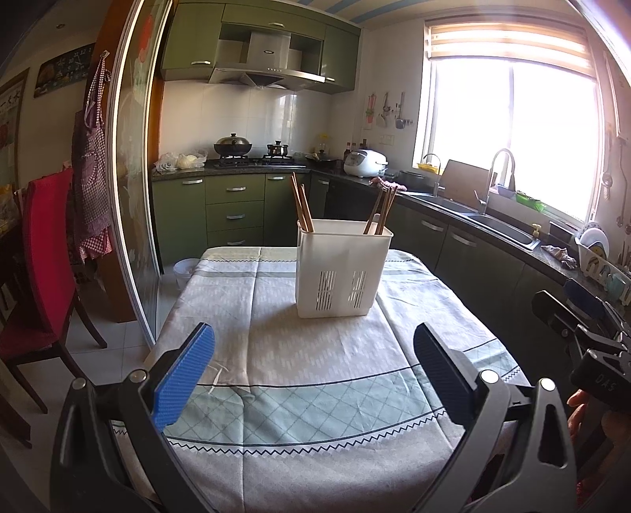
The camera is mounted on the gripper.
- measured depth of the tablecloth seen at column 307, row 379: 29.3 centimeters
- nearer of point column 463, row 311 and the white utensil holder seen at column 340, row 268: the white utensil holder seen at column 340, row 268
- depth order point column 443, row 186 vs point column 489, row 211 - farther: point column 443, row 186
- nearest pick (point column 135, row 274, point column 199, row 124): point column 135, row 274
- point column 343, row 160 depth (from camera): 212.8 centimeters
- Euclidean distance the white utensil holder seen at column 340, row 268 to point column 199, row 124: 211.4 centimeters
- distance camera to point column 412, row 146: 163.7 centimeters
